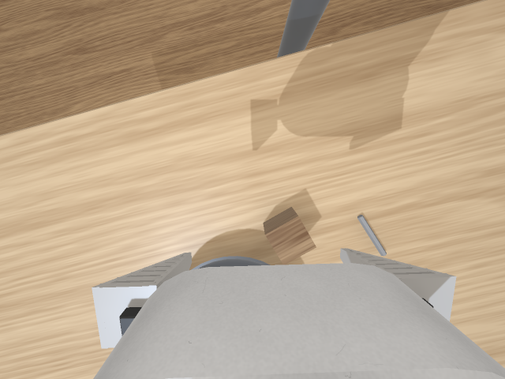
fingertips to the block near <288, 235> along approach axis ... 0.08 m
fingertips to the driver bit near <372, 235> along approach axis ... 0.11 m
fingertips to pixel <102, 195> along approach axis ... 0.12 m
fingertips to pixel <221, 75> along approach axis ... 0.12 m
